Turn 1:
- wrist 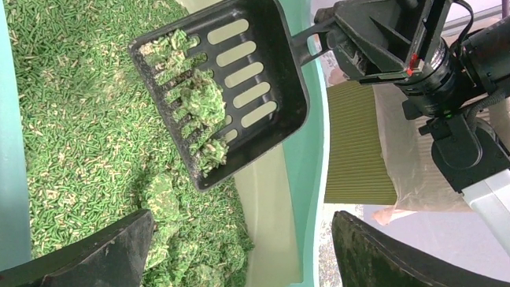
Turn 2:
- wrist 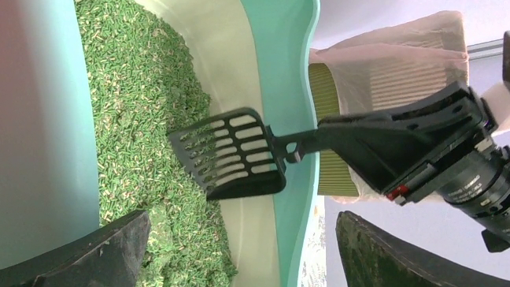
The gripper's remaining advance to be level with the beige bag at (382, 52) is thirty centimetres.
